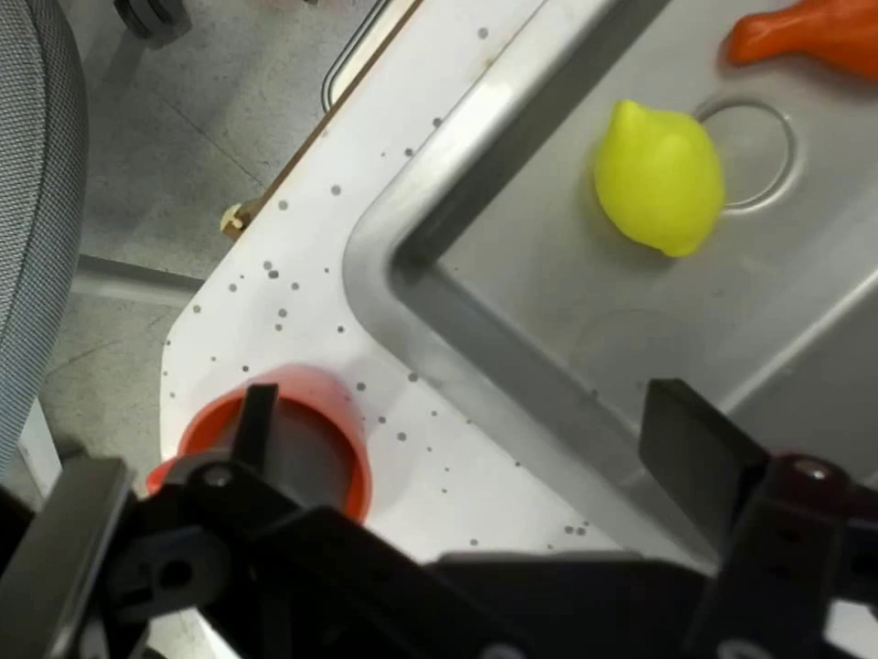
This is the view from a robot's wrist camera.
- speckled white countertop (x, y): <306, 252>
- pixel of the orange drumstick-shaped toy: <855, 41>
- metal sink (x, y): <380, 284>
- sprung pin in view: false
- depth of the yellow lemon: 22.5cm
